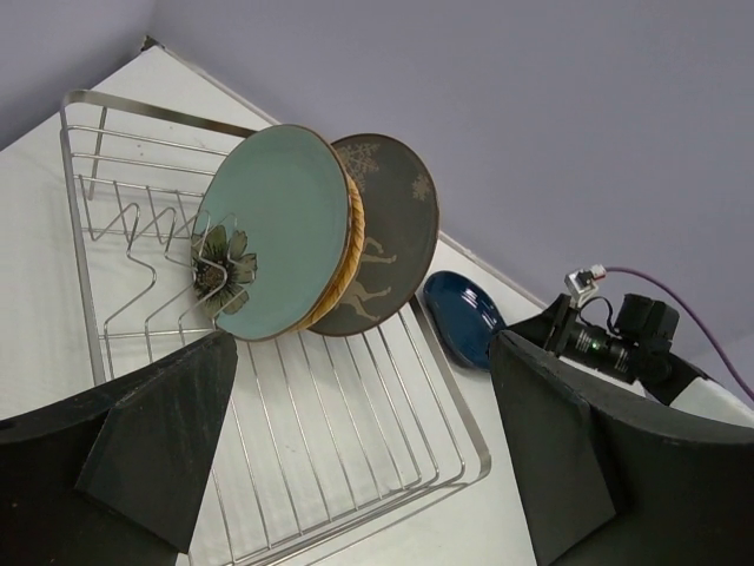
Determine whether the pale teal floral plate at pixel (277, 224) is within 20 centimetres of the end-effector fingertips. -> no
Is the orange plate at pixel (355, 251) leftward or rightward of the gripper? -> left
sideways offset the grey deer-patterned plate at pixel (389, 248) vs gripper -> 1.6 centimetres to the right
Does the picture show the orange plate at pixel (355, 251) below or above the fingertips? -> above
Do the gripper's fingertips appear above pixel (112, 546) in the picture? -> yes
